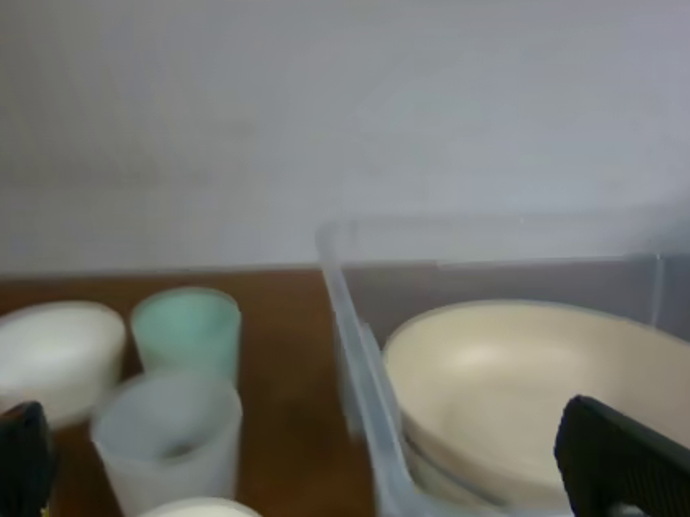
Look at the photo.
is the white cup near 167,426 more right than the gripper fingers no
How far must I push the gripper forward so the fingertips line up with the white cup near 167,426 in inches? 6.6
Left or right of the gripper: the beige bowl near 493,361? right
What is the depth value of the beige bowl near 493,361 in inches? 15.9
Distance from the end of the fingers to the white bowl near 39,356, please. In inches, please. 17.1
